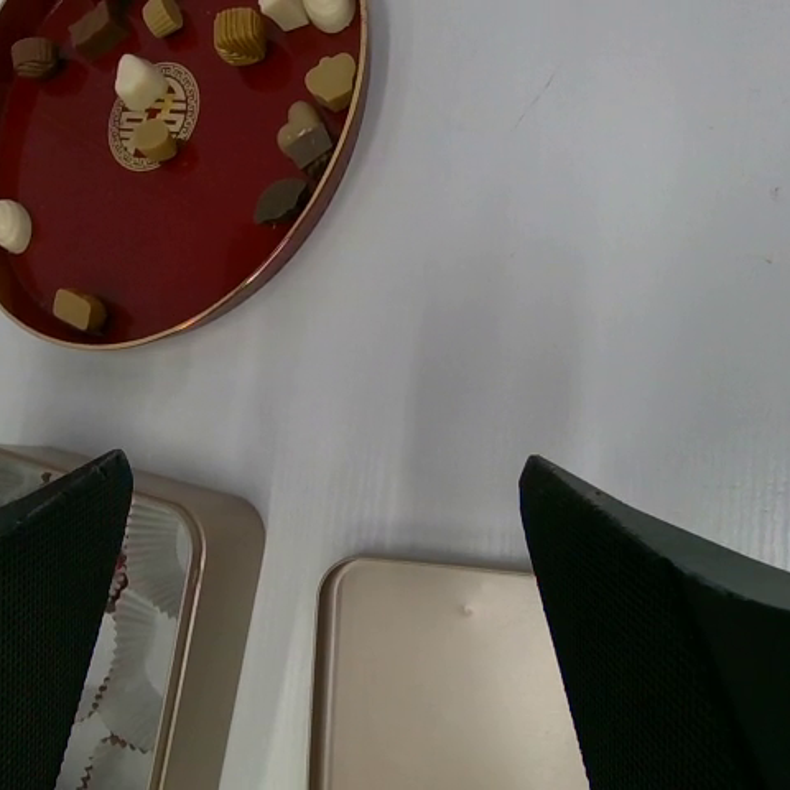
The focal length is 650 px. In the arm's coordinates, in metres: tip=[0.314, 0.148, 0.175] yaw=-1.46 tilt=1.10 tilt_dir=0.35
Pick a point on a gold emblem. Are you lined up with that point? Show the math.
Gold emblem: pixel (176, 107)
Where the gripper would land, going straight down: (479, 490)
Offset right in the picture ≈ -0.173 m
Offset up in the picture ≈ 0.230 m
Picture right, in the arm's axes = (cos(yaw), sin(yaw)) = (cos(-1.46), sin(-1.46)) = (0.111, -0.994)
Picture up, in the arm's axes = (-sin(yaw), cos(yaw)) = (0.994, 0.111)
Move = offset right × picture right + offset up × picture up = -0.173 × (0.111, -0.994) + 0.230 × (0.994, 0.111) = (0.209, 0.197) m
Target = tip + move = (0.314, 0.148) + (0.209, 0.197) = (0.523, 0.345) m
Length of the move = √(0.209² + 0.197²) = 0.287 m
Lined up (within 0.02 m)? 0.287 ≥ 0.02, so no
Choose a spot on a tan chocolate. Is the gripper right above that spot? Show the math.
Tan chocolate: pixel (329, 81)
Where the gripper would land, going straight down: (479, 490)
Offset right in the picture ≈ -0.063 m
Offset up in the picture ≈ 0.207 m
Picture right, in the arm's axes = (cos(yaw), sin(yaw)) = (cos(-1.46), sin(-1.46)) = (0.111, -0.994)
Picture up, in the arm's axes = (-sin(yaw), cos(yaw)) = (0.994, 0.111)
Move = offset right × picture right + offset up × picture up = -0.063 × (0.111, -0.994) + 0.207 × (0.994, 0.111) = (0.199, 0.086) m
Target = tip + move = (0.314, 0.148) + (0.199, 0.086) = (0.513, 0.234) m
Length of the move = √(0.199² + 0.086²) = 0.217 m
Lined up (within 0.02 m)? 0.217 ≥ 0.02, so no
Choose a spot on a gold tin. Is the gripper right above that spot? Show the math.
Gold tin: pixel (224, 525)
Where the gripper would land, going straight down: (479, 490)
Offset right in the picture ≈ -0.113 m
Offset up in the picture ≈ -0.018 m
Picture right, in the arm's axes = (cos(yaw), sin(yaw)) = (cos(-1.46), sin(-1.46)) = (0.111, -0.994)
Picture up, in the arm's axes = (-sin(yaw), cos(yaw)) = (0.994, 0.111)
Move = offset right × picture right + offset up × picture up = -0.113 × (0.111, -0.994) + (-0.018) × (0.994, 0.111) = (-0.030, 0.110) m
Target = tip + move = (0.314, 0.148) + (-0.030, 0.110) = (0.284, 0.258) m
Length of the move = √((-0.030)² + 0.110²) = 0.114 m
Lined up (within 0.02 m)? 0.114 ≥ 0.02, so no
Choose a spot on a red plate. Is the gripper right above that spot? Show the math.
Red plate: pixel (165, 242)
Where the gripper would land, going straight down: (479, 490)
Offset right in the picture ≈ -0.178 m
Offset up in the picture ≈ 0.145 m
Picture right, in the arm's axes = (cos(yaw), sin(yaw)) = (cos(-1.46), sin(-1.46)) = (0.111, -0.994)
Picture up, in the arm's axes = (-sin(yaw), cos(yaw)) = (0.994, 0.111)
Move = offset right × picture right + offset up × picture up = -0.178 × (0.111, -0.994) + 0.145 × (0.994, 0.111) = (0.124, 0.193) m
Target = tip + move = (0.314, 0.148) + (0.124, 0.193) = (0.438, 0.341) m
Length of the move = √(0.124² + 0.193²) = 0.229 m
Lined up (within 0.02 m)? 0.229 ≥ 0.02, so no
